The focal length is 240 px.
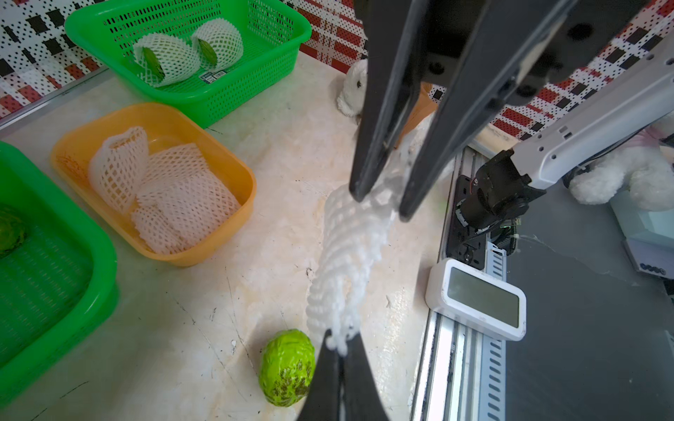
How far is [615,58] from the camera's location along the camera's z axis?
472 millimetres

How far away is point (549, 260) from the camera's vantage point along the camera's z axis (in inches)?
18.89

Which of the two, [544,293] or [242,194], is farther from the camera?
[544,293]

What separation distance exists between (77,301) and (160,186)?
0.158 meters

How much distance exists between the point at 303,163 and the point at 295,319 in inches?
10.34

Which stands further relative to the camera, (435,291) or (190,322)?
(435,291)

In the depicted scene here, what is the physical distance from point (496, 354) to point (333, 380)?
0.418 m

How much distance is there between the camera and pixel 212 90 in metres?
0.381

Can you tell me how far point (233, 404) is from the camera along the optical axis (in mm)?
275

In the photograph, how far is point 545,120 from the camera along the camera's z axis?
0.594 m

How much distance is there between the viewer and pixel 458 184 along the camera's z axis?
1.705 ft

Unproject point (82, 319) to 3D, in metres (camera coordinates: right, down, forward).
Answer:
(-0.225, 0.091, 0.206)

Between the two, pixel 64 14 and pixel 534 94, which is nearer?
pixel 534 94

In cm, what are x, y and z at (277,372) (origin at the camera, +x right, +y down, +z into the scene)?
(-6.5, 15.8, 24.3)

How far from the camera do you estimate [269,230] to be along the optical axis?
0.383 metres

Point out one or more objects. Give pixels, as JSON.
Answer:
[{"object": "white foam net", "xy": [347, 262]}, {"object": "orange tray", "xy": [200, 257]}, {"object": "spare foam nets", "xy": [174, 196]}]

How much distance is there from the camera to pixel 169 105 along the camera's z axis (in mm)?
364

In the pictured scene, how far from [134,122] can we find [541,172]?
59.7 centimetres
